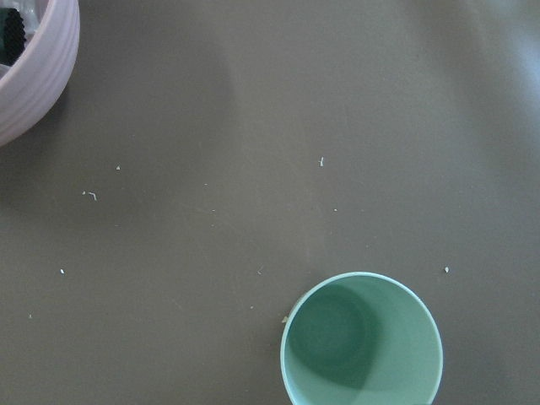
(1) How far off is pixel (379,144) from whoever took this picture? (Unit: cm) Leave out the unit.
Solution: 28.7
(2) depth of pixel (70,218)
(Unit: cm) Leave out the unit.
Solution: 27.0
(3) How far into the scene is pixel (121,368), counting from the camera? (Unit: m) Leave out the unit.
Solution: 0.253
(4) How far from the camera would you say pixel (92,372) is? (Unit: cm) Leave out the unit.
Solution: 25.2
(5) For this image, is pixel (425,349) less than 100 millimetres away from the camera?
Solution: Nope.
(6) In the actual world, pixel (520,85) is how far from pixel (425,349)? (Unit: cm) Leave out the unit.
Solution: 22.4
